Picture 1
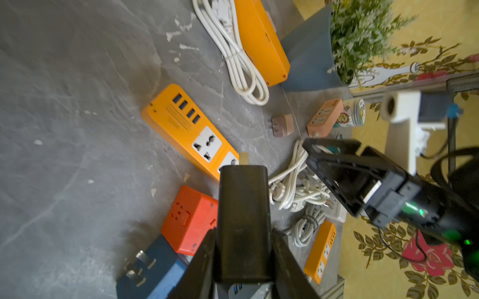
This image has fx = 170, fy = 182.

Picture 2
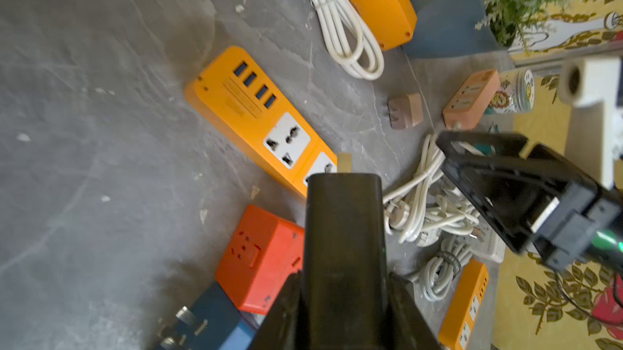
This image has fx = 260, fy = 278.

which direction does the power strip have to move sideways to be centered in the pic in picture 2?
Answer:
Left.
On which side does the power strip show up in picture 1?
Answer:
Right.
